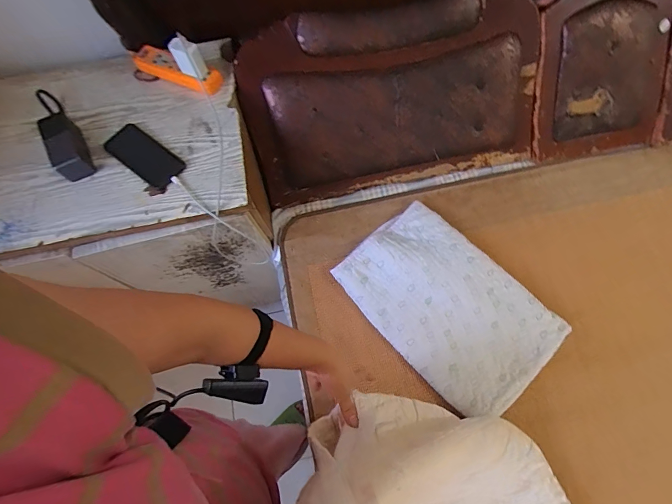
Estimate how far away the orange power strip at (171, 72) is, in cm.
84.0
